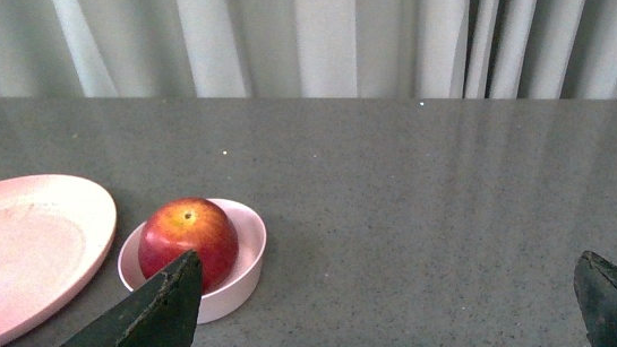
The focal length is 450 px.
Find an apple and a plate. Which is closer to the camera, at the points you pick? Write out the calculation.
Apple: pixel (190, 222), depth: about 35.3 cm
Plate: pixel (52, 222), depth: about 46.7 cm
Depths: 35.3 < 46.7
Answer: apple
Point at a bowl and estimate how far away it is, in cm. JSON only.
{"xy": [236, 289], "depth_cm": 35.5}
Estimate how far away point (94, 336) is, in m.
0.07
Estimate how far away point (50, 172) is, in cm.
55.8
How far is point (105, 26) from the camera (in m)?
0.68
